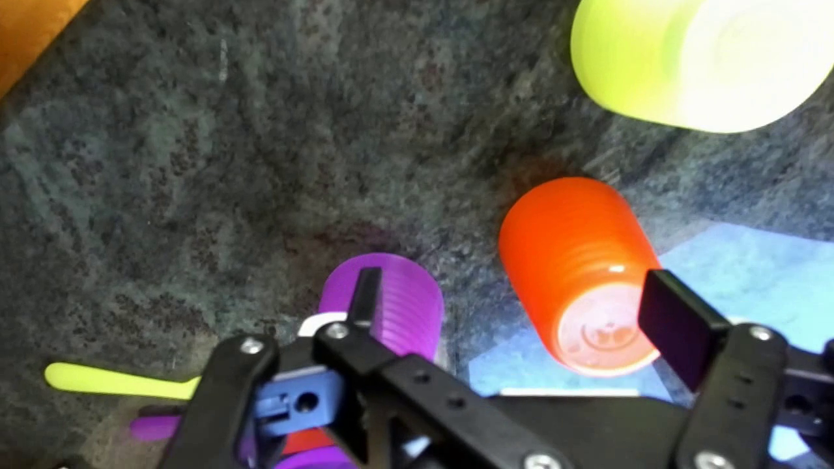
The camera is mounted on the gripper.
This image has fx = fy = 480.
Q: If this image were mirrored top-to-bottom, would the yellow cup @ (x=707, y=66) then be to the right or left of the orange cup @ (x=575, y=248)? Format: JSON
A: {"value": "right"}
Q: Scanning sideways across the image, starting from which edge, right or left, would the orange cup @ (x=575, y=248) turn up sooner? Format: JSON
A: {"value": "right"}
Q: Should a centred tool travel towards or away from the right side of the frame to grab the yellow cup @ (x=707, y=66)? Format: JSON
A: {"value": "towards"}
Q: Suppose a depth sensor's output is colored so far things are bright and near things are dark. Which of the yellow cup @ (x=707, y=66) or the purple cup @ (x=412, y=297) shows up brighter? Format: JSON
A: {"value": "the purple cup"}
